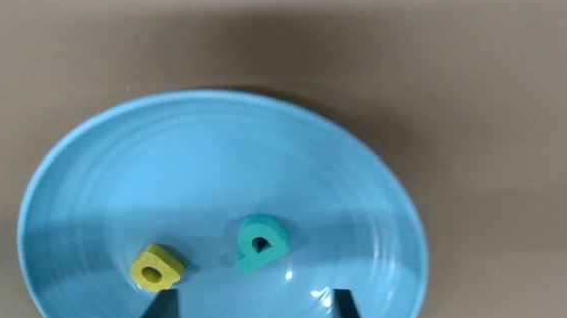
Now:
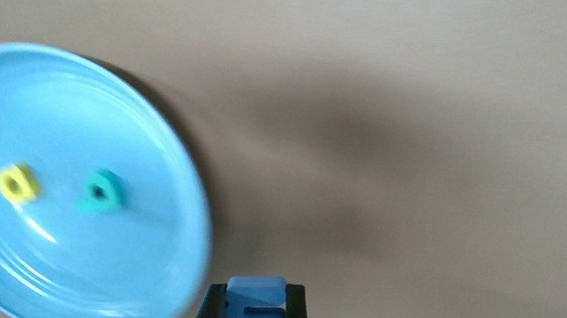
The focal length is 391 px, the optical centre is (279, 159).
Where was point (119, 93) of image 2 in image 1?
[249, 116]
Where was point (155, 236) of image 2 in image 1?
[342, 262]
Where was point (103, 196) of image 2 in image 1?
[267, 245]
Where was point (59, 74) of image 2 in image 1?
[162, 124]
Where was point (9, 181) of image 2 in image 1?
[144, 270]
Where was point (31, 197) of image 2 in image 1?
[177, 277]
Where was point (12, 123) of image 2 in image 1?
[123, 206]
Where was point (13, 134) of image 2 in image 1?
[129, 218]
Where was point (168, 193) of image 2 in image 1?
[346, 209]
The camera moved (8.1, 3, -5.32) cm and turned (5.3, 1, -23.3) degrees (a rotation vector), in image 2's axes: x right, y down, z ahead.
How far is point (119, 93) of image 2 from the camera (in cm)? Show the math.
Same point in image 1: (249, 116)
Lens distortion: small
Corrected for the turn = (249, 116) rotated by (-5.3, -1, 23.3) degrees = (255, 142)
Shift in x = 255 - 119 = 136 px
Pixels from centre = 255 - 279 = -24 px
Depth = (focal length * move right - pixels from centre * move ahead) / shift = (391 * 8.1 - (-24) * (-5.32)) / 136 = (3167.1 - 127.68) / 136 = 3039.42 / 136 = 22.3 cm
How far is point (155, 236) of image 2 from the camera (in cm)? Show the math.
Same point in image 1: (342, 262)
Lens distortion: small
Corrected for the turn = (342, 262) rotated by (-5.3, -1, 23.3) degrees = (282, 316)
Shift in x = 282 - 155 = 127 px
Pixels from centre = 282 - 279 = 3 px
Depth = (focal length * move right - pixels from centre * move ahead) / shift = (391 * 8.1 - 3 * (-5.32)) / 127 = (3167.1 - (-15.96)) / 127 = 3183.06 / 127 = 25.1 cm
